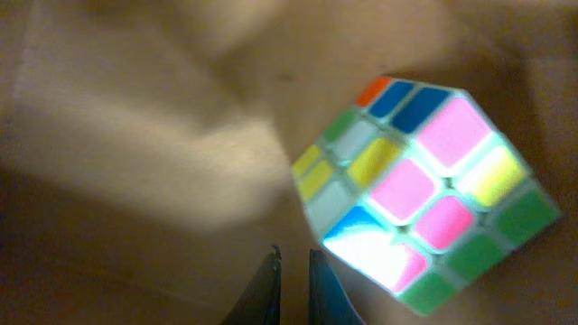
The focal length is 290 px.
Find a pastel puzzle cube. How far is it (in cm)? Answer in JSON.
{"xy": [426, 199], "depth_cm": 8.0}
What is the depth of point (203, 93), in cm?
12.0
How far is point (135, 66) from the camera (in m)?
0.113
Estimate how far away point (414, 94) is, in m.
0.090
